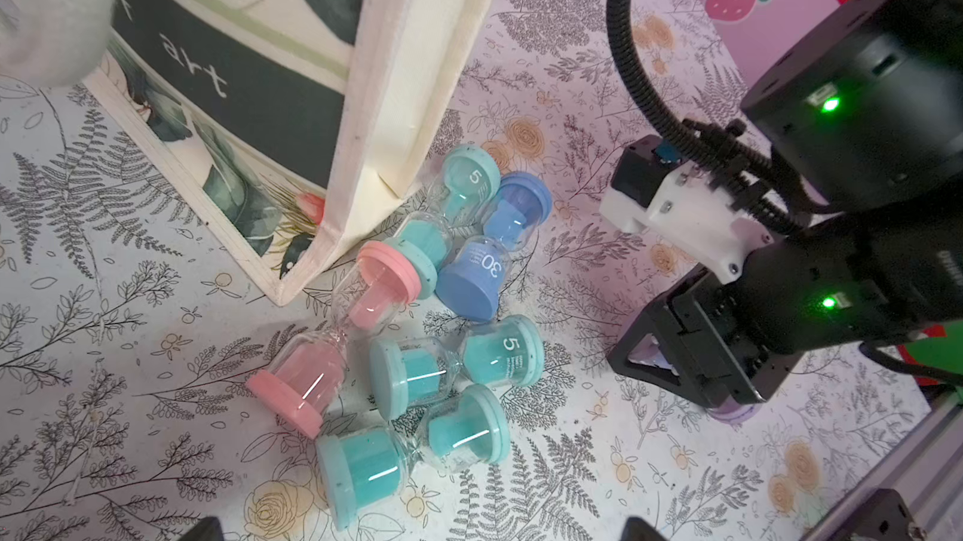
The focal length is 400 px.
Query: lateral/vertical alignment correction for the bag handle
In mm, please. Tell me briefly.
Result: Translate 94 mm to the left and 96 mm up.
Query: How far from the camera would you say the bag handle is (mm)? Tell me briefly.
Result: It's roughly 100 mm from the lens.
